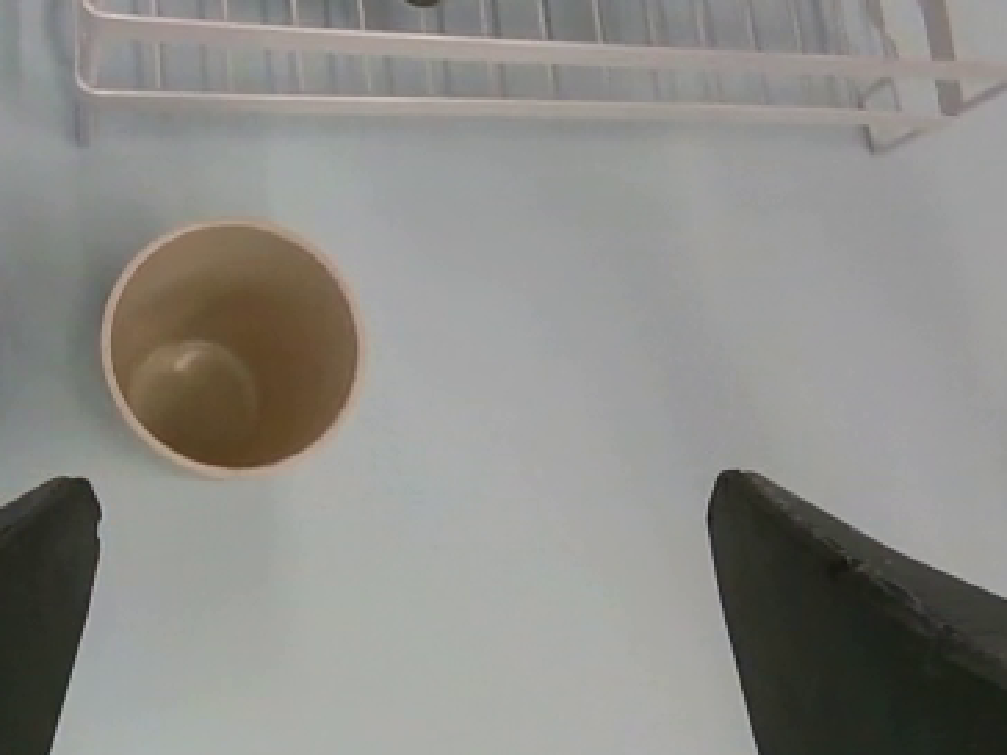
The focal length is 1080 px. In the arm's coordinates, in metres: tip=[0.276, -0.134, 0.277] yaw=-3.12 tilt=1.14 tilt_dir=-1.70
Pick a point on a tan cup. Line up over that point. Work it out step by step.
Tan cup: at (228, 322)
Where the gripper would land: (177, 580)
Error right in the picture ~ 0.012 m
Error up in the picture ~ 0.093 m
Picture right, in the arm's axes = (cos(yaw), sin(yaw)) = (cos(-3.12), sin(-3.12)) = (-1.000, -0.022)
Picture up, in the arm's axes = (-sin(yaw), cos(yaw)) = (0.022, -1.000)
Move = error right * picture right + error up * picture up = 0.012 * (-1.000, -0.022) + 0.093 * (0.022, -1.000) = (-0.010, -0.093) m
New position = tip + move = (0.276, -0.134) + (-0.010, -0.093) = (0.266, -0.227) m
Distance to move = sqrt((-0.010)**2 + (-0.093)**2) = 0.094 m
Lined up already (within 0.02 m)? 0.094 >= 0.02, so no
